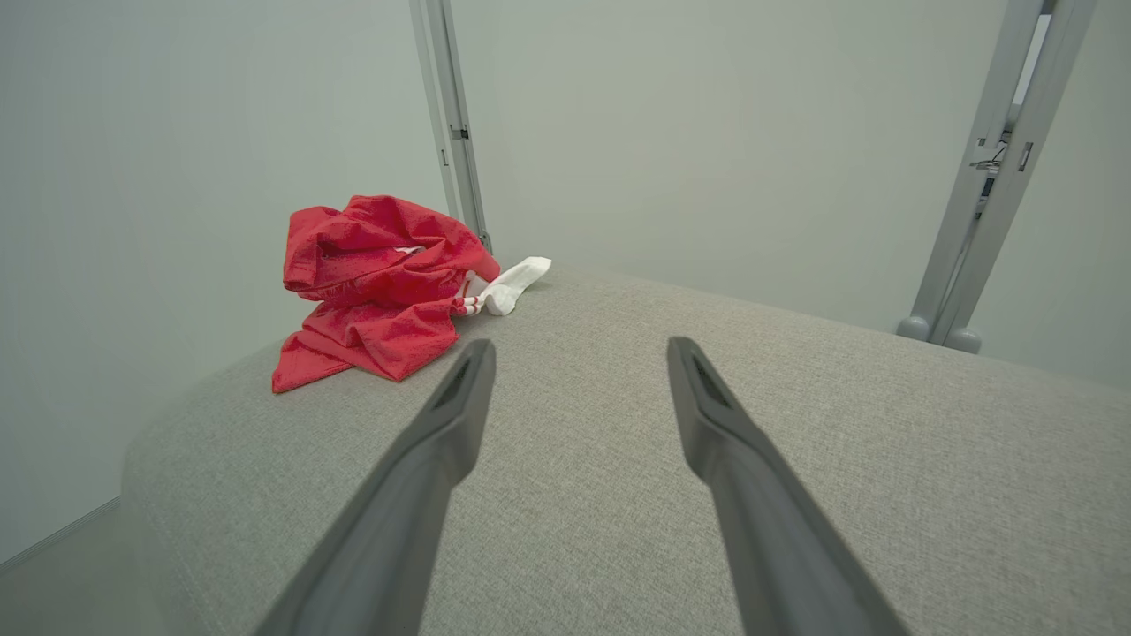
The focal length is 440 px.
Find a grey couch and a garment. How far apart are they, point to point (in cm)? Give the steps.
Grey couch: at (956, 451), depth ≈ 26.1 cm
Garment: at (386, 259), depth ≈ 41.9 cm
Difference in the image plane ≈ 43.5 cm
Depth difference = 41.9 - 26.1 = 15.8 cm
Distance = sqrt(difference in the image plane^2 + depth difference^2) = sqrt(43.5^2 + 15.8^2) = 46.3 cm
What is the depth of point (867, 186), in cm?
63.3
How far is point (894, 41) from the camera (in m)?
0.548
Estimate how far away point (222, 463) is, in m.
0.324
